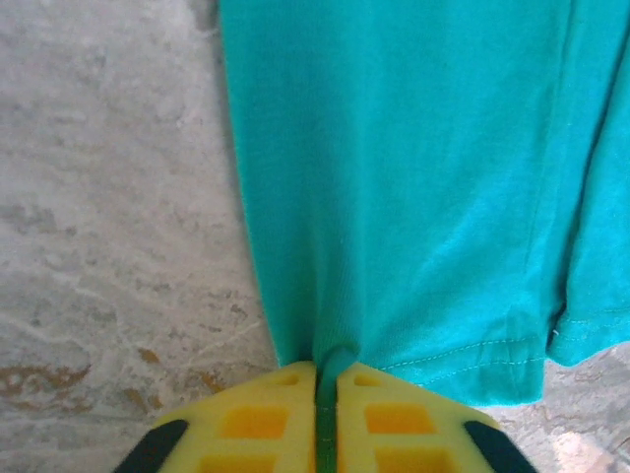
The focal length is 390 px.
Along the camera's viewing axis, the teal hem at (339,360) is 8.6 centimetres out.
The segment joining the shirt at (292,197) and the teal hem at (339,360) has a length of 3.8 centimetres.
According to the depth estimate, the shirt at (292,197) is 7.9 centimetres from the camera.
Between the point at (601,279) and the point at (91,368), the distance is 16.4 centimetres.
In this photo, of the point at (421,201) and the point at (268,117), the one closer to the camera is the point at (268,117).
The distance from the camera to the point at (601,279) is 14.2 centimetres.
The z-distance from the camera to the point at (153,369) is 7.6 centimetres.
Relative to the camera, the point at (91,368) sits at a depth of 7.1 centimetres.
